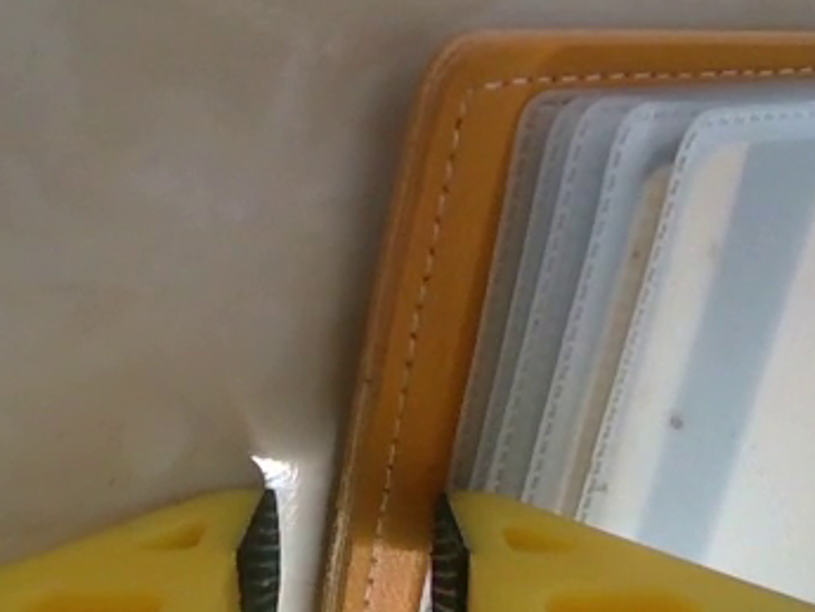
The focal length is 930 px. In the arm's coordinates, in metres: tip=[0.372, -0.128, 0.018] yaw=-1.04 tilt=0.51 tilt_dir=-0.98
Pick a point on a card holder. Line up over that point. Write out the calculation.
Card holder: pixel (400, 284)
Spot straight below the gripper: (356, 533)
Gap right in the image ≈ 0.002 m
Gap up in the image ≈ 0.030 m
Image right, in the arm's axes = (cos(yaw), sin(yaw)) = (cos(-1.04), sin(-1.04)) = (0.506, -0.862)
Image up, in the arm's axes = (-sin(yaw), cos(yaw)) = (0.862, 0.506)
Move = gap right × image right + gap up × image up = 0.002 × (0.506, -0.862) + 0.030 × (0.862, 0.506) = (0.027, 0.013) m
New position = tip + move = (0.372, -0.128) + (0.027, 0.013) = (0.399, -0.115) m
Distance to move = √(0.027² + 0.013²) = 0.030 m
Lined up to begin with (within 0.02 m)? 0.030 ≥ 0.02, so no
